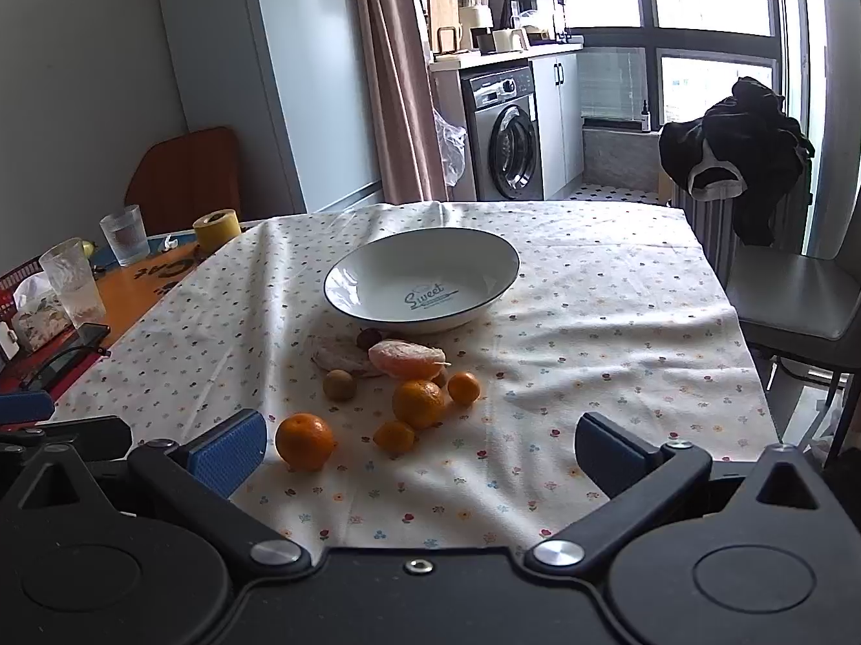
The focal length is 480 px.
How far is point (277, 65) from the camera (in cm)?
111.8
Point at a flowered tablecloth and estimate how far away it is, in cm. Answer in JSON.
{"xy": [598, 325], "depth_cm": 42.9}
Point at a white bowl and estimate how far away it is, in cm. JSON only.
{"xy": [423, 276], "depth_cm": 55.7}
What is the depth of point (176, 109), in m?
1.414
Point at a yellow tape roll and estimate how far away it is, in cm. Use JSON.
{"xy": [215, 230], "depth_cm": 76.1}
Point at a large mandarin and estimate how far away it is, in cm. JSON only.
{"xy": [304, 441], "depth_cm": 32.5}
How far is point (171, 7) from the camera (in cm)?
120.1
